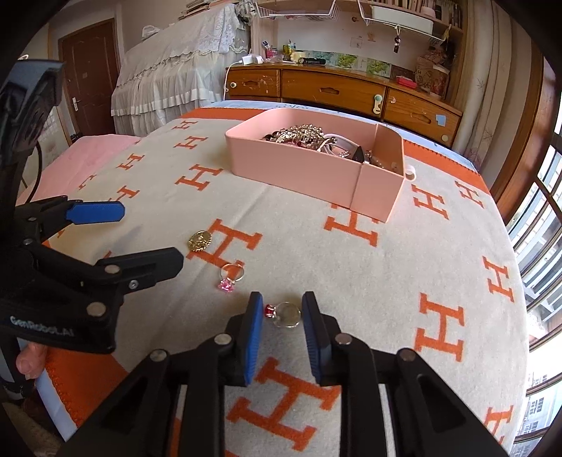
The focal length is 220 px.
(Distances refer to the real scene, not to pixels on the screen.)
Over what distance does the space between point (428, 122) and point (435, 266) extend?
851 mm

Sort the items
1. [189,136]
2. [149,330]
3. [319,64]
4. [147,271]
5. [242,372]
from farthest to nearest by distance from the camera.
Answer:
[319,64] > [189,136] > [149,330] > [147,271] > [242,372]

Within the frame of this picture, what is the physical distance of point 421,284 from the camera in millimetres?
134

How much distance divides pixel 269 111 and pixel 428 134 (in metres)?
0.806

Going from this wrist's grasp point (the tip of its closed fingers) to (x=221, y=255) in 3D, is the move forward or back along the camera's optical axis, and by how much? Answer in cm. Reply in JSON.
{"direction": "forward", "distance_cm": 2.4}

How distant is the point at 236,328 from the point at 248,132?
0.218 m

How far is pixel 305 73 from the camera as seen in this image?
74.2 cm

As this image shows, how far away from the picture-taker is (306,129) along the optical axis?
21.3cm

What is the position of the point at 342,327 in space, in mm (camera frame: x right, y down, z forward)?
(36, 51, 118)

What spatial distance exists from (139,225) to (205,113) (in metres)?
0.356

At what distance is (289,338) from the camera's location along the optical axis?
0.115m

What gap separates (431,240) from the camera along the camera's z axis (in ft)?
0.528

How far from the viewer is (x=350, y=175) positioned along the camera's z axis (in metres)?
0.161

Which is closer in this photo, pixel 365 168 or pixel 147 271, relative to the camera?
pixel 147 271

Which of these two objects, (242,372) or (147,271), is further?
(147,271)

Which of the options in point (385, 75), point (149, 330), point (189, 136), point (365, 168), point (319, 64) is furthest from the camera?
point (319, 64)

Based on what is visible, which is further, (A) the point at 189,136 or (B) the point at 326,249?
(A) the point at 189,136

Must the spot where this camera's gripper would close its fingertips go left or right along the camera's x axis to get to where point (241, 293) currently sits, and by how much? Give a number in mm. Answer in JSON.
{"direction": "left", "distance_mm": 27}

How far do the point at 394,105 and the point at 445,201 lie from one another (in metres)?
0.740

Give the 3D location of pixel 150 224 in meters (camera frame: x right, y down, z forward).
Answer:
(-0.124, -0.017, 0.176)

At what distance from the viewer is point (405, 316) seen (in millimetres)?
120

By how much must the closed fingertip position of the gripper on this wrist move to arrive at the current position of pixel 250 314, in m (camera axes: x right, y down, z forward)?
(-0.016, -0.002, -0.032)

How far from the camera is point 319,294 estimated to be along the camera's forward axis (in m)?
0.133

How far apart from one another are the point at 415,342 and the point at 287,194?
0.532ft

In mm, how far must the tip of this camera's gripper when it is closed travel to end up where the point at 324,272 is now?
35

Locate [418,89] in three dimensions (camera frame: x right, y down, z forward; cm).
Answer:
(63.4, -71.1, 65.5)

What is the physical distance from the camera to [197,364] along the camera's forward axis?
62 millimetres
